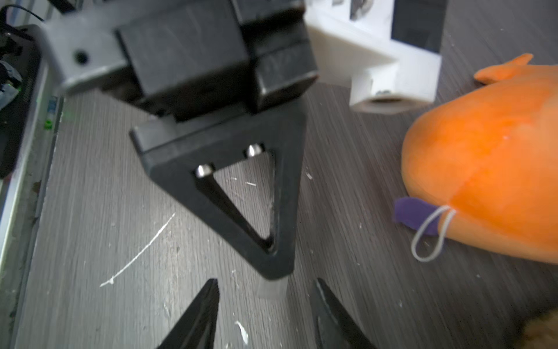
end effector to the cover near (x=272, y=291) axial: 4.0 centimetres.
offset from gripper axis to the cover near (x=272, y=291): Right by 0.2 centimetres and down by 6.1 centimetres.
